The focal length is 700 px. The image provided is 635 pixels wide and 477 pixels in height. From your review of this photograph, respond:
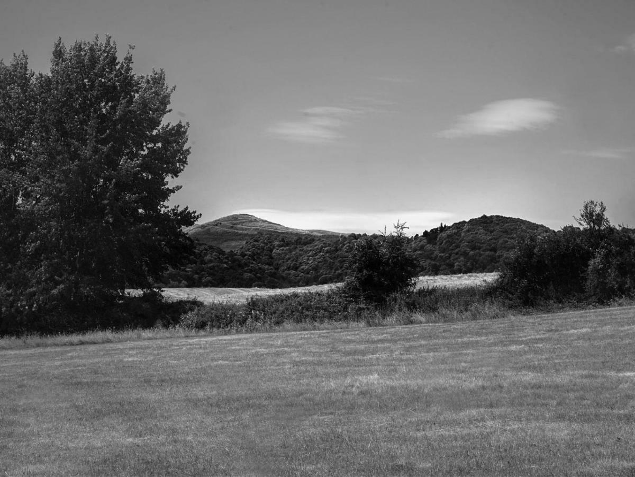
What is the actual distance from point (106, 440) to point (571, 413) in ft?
20.3

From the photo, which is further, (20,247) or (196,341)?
(20,247)

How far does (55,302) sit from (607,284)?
28.1m

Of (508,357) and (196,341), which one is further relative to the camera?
(196,341)

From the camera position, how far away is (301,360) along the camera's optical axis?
17.7 m

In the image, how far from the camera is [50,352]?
26312 mm

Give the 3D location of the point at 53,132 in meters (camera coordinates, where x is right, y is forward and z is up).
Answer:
(-14.82, 39.47, 5.96)

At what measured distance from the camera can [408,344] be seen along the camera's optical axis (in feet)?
66.0

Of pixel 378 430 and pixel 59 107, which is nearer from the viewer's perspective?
pixel 378 430

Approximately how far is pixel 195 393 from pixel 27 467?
193 inches

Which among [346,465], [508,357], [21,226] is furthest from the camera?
[21,226]

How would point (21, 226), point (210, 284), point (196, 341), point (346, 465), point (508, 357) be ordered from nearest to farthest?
1. point (346, 465)
2. point (508, 357)
3. point (196, 341)
4. point (21, 226)
5. point (210, 284)

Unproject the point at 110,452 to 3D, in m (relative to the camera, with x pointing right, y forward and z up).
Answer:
(-2.57, 8.72, -2.65)

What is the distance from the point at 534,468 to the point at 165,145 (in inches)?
1508

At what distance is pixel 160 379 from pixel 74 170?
1014 inches

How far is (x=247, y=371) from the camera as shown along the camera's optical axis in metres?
16.0

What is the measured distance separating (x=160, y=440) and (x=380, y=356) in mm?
8934

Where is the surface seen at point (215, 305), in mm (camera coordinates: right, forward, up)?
(-5120, 35312, -3365)

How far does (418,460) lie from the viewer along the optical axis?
7.54 metres

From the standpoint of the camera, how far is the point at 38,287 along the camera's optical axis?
38.3 m

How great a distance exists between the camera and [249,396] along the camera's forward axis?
12320 mm

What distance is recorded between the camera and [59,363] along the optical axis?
21.0 m

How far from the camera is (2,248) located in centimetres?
4062
